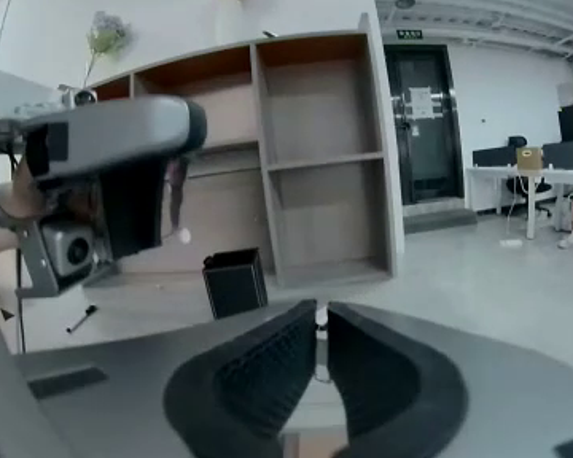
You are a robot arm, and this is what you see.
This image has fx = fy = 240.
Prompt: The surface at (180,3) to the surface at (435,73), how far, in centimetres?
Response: Approximately 341.6 cm

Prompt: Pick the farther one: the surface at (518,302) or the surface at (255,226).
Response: The surface at (518,302)

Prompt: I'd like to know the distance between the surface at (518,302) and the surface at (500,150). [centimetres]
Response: Approximately 197.5 cm

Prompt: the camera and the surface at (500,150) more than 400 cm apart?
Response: No

